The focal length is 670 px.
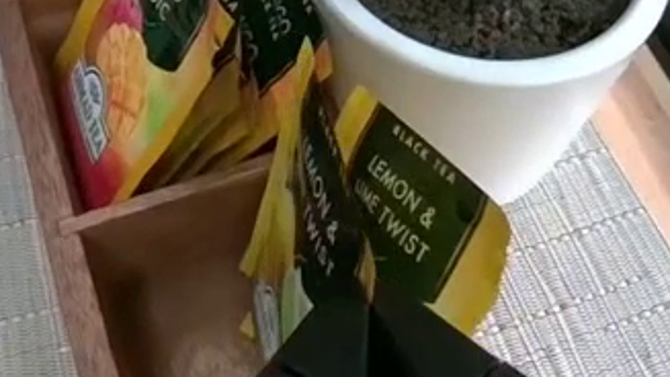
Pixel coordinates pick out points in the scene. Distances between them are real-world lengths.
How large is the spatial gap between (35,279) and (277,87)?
0.316ft

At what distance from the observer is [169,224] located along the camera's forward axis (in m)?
0.166

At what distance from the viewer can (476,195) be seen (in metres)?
0.120

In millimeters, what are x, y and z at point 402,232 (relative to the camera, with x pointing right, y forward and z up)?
(13, 125, -8)

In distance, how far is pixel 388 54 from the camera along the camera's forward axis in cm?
15.1

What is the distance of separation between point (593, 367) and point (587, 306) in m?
0.018

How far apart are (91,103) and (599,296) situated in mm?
158

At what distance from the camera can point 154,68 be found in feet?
0.506

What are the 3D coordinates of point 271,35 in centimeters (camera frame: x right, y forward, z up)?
(-1.6, 16.6, 3.8)

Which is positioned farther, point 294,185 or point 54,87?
point 54,87

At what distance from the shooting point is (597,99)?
0.173m

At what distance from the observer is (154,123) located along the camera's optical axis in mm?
154

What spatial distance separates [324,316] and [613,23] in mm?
117

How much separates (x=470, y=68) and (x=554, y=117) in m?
0.031

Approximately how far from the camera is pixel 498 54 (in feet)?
0.517

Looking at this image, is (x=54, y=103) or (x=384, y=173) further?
(x=54, y=103)

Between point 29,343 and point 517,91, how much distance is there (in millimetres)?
147

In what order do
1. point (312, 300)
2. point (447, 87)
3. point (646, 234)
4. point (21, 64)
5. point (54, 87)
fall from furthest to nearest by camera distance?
point (646, 234), point (54, 87), point (21, 64), point (447, 87), point (312, 300)

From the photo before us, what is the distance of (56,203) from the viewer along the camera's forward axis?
0.511ft

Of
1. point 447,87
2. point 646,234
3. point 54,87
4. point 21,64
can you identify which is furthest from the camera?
point 646,234

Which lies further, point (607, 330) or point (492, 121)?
point (607, 330)

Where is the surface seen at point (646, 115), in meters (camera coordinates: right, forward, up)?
(0.109, 0.237, 0.026)

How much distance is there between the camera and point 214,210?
16.9 cm
